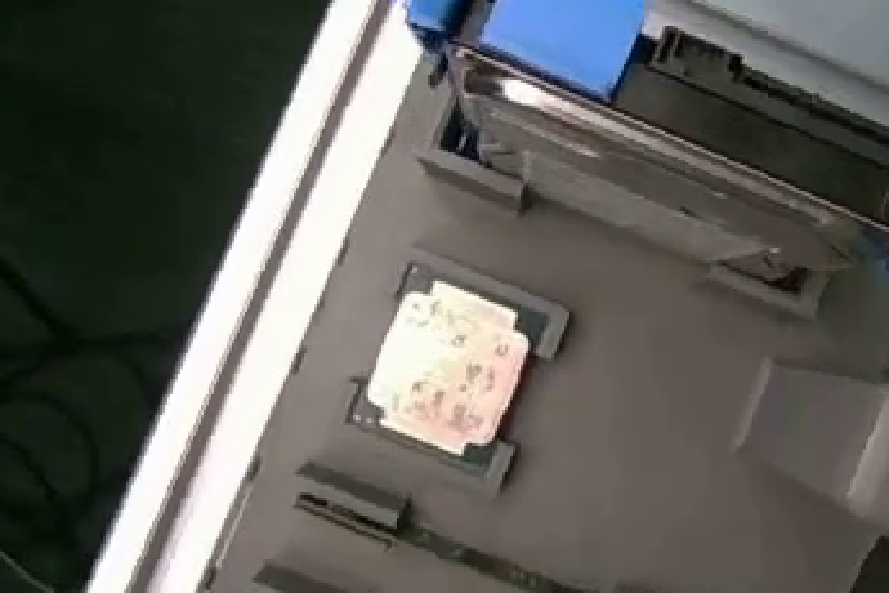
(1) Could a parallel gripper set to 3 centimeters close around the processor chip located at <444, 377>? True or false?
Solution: false
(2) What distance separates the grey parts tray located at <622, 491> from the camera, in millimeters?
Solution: approx. 335 millimeters
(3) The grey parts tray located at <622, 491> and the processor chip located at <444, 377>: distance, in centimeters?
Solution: approx. 7.0 centimeters
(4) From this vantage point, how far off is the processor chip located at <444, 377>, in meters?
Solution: approx. 0.320 meters
